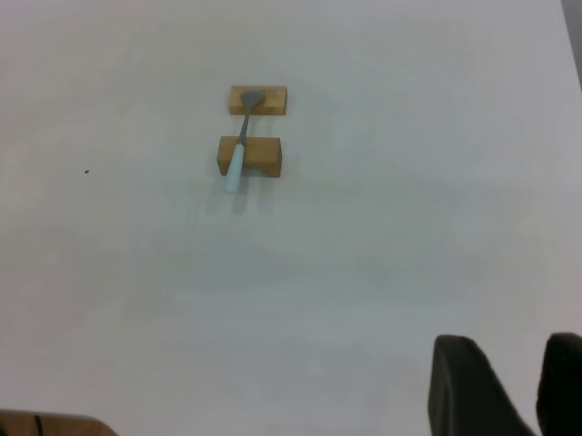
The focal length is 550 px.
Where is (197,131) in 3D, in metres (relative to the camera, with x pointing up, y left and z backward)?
(0.098, 0.094, -0.593)

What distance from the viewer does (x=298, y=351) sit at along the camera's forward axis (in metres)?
0.47

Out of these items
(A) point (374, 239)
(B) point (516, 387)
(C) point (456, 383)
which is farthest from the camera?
(A) point (374, 239)

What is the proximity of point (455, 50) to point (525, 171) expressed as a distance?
171 millimetres

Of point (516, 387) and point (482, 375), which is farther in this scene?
point (516, 387)

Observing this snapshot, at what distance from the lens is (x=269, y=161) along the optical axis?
0.54m

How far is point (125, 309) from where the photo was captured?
499 mm

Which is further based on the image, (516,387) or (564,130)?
(564,130)

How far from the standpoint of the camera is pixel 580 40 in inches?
25.87

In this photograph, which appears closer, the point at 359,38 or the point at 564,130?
the point at 564,130

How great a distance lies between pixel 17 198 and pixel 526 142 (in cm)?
51.6

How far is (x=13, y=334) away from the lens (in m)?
0.49

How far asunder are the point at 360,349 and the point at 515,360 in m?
0.12

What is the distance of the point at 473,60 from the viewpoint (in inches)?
24.26

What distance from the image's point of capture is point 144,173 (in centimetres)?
57.0

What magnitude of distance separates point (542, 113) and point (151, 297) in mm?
433

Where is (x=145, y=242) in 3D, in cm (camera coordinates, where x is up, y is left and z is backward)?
(-1.9, 13.5, -53.1)

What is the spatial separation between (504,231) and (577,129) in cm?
14.7

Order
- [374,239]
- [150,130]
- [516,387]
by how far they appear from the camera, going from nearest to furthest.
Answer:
[516,387], [374,239], [150,130]

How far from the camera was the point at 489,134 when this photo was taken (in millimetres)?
566

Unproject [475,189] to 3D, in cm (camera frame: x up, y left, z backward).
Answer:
(3.2, -18.2, -53.6)

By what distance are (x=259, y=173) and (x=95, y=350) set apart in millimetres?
226

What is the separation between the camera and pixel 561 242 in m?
0.50
